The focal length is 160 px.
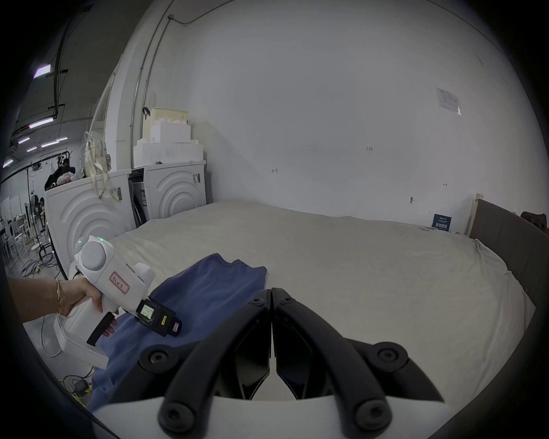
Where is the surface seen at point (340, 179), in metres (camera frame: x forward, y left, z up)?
(0.975, -0.427, 0.261)

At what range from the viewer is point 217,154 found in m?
1.294

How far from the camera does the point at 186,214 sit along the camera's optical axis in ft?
2.859

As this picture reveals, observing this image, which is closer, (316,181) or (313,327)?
(313,327)

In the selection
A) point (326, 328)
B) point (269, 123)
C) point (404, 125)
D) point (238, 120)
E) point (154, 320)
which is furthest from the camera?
point (238, 120)

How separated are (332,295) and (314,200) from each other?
2.645ft

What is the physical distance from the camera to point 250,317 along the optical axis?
0.070 m

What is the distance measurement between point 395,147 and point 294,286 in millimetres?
1010

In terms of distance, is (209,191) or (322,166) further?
(209,191)

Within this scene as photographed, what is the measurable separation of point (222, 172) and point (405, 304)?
1.445 m

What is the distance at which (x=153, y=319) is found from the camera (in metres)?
0.182

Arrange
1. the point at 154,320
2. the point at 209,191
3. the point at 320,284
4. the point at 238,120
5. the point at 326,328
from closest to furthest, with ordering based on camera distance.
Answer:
the point at 326,328, the point at 154,320, the point at 320,284, the point at 238,120, the point at 209,191

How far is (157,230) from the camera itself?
0.651m

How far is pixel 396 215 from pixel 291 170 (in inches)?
30.85

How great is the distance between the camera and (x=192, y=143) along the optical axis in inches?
43.94

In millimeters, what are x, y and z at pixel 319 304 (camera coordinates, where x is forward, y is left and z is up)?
(335, -103, -195)

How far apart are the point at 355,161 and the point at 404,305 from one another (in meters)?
0.870

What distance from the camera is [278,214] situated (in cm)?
98.8

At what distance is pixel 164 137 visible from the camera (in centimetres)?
86.3

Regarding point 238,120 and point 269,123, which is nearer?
point 269,123

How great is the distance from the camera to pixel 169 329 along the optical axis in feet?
0.657

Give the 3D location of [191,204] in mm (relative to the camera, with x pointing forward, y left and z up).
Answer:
(1163, 652, 122)

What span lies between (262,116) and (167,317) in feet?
4.134
